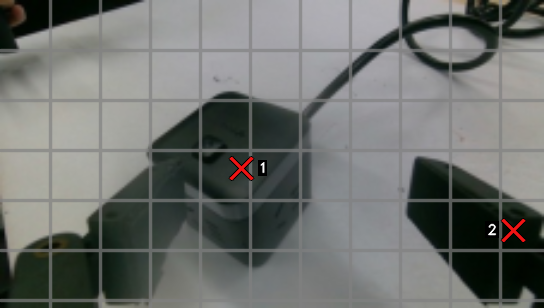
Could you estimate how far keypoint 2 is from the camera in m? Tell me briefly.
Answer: Looks like 0.060 m.
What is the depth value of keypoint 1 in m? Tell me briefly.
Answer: Roughly 0.112 m from the viewpoint.
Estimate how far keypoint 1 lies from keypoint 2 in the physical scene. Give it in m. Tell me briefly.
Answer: My estimate is 0.083 m.
